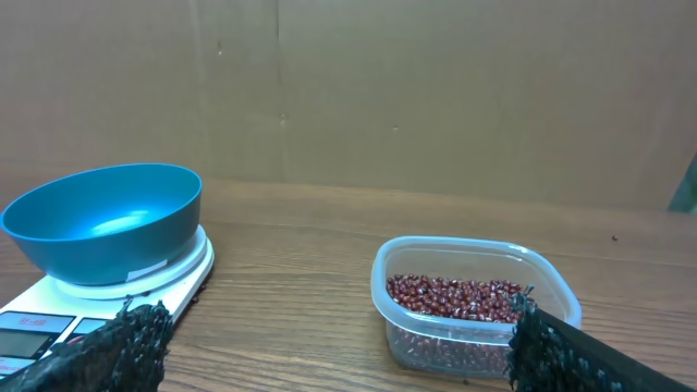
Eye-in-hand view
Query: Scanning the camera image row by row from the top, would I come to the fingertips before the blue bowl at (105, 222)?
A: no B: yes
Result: A
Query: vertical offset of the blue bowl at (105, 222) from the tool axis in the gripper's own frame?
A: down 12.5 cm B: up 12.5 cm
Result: A
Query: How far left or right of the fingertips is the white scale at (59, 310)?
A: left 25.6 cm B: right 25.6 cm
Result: A
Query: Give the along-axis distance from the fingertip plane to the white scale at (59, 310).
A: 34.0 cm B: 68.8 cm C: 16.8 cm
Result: C
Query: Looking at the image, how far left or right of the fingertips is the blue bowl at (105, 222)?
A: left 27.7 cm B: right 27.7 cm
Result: A
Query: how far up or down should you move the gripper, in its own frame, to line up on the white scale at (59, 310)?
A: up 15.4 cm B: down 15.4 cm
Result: B
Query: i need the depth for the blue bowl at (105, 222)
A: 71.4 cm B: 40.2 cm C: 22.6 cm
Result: B
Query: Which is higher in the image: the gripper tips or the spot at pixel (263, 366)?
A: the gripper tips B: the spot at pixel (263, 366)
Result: A
